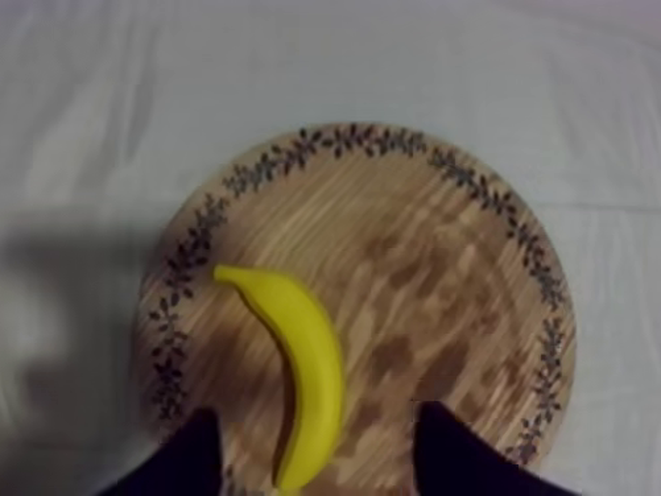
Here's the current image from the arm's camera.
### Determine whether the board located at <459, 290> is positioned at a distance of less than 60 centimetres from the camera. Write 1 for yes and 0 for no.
1

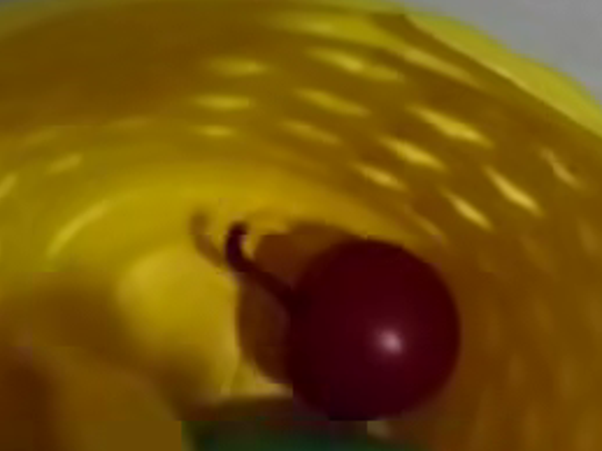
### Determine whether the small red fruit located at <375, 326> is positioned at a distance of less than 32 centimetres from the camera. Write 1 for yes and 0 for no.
1

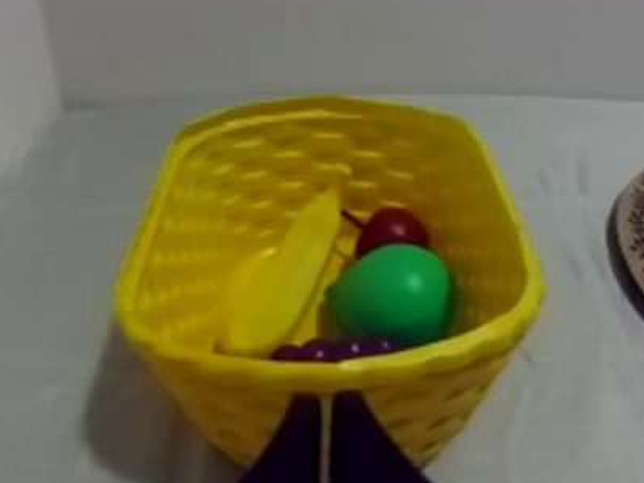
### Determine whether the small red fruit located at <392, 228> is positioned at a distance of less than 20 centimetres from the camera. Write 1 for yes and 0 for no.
0

